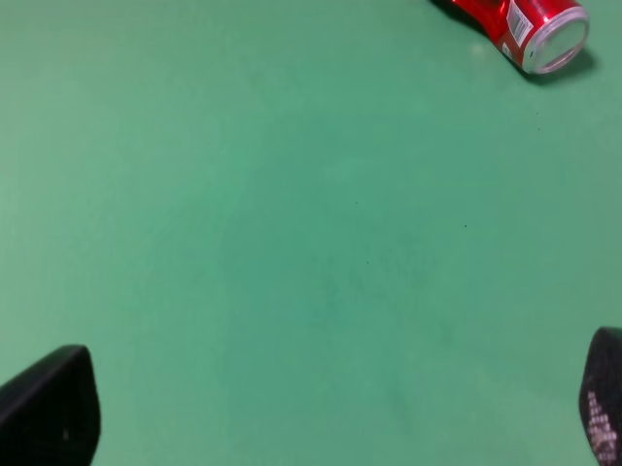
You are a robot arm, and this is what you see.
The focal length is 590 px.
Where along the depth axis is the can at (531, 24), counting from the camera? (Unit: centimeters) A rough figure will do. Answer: Roughly 40 cm.
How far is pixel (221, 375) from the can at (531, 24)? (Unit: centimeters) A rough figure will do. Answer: Roughly 31 cm.
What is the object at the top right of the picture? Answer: It is a red drink can lying on its side.
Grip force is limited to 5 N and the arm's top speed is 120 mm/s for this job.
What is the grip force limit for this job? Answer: The grip force limit is 5 N.
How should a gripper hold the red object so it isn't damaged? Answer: Gently, with light pressure around its sides.
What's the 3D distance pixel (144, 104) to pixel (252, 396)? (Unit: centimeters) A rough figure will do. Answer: Roughly 23 cm.
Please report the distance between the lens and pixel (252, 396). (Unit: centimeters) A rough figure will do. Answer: Roughly 33 cm.
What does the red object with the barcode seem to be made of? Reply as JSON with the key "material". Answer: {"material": "metal"}
